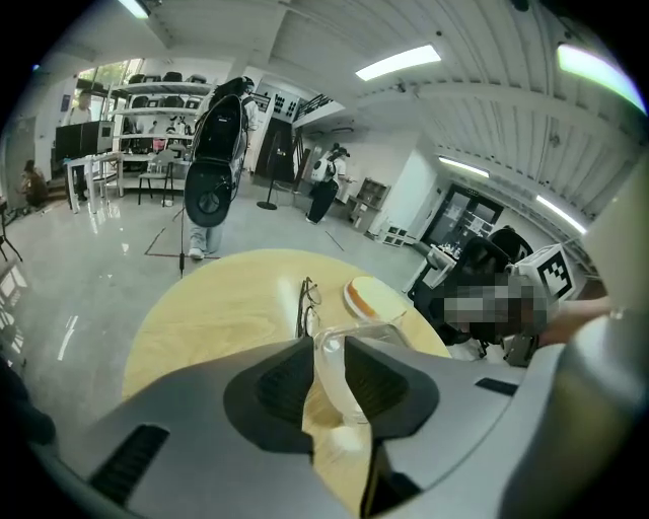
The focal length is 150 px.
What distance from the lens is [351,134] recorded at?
3.91 meters

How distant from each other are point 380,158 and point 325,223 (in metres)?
2.23

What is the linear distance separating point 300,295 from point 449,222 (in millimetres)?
5551

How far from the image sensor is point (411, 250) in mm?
4297

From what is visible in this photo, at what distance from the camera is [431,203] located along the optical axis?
13.207ft

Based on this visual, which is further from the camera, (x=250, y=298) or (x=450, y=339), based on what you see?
(x=450, y=339)

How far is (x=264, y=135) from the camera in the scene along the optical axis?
11.475 ft

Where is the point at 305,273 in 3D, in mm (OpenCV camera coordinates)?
(-54, 31, 373)

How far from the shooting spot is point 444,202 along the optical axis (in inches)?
160.53

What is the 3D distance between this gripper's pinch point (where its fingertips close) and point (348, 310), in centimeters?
21.9

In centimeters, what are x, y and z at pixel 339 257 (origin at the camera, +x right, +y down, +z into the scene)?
(16.1, -3.9, 214.6)

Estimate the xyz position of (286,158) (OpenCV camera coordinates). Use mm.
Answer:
(-1520, -3774, 4943)

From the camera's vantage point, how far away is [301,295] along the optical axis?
0.31 meters

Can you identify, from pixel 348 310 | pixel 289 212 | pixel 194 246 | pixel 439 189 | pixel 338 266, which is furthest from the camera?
pixel 439 189

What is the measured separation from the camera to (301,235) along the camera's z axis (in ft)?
7.55

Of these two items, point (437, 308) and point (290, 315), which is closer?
point (290, 315)

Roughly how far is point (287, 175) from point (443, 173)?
16.159 ft

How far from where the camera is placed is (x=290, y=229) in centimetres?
233.7

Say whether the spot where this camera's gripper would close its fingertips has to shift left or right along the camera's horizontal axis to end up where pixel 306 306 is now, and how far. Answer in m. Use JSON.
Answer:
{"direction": "left", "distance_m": 0.049}

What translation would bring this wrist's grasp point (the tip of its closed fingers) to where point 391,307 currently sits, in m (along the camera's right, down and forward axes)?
(0.143, 0.057, 0.228)

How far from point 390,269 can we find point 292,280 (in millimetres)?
2481

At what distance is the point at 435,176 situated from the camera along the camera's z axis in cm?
342.7

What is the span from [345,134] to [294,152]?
87.19 inches

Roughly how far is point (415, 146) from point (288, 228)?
325.8 centimetres

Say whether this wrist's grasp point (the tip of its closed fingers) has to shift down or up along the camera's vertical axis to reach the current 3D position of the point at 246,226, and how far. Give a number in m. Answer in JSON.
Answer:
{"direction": "up", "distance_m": 0.520}

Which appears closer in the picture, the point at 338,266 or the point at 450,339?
the point at 338,266

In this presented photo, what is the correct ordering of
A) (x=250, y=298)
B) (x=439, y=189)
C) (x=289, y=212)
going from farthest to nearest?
(x=439, y=189)
(x=289, y=212)
(x=250, y=298)
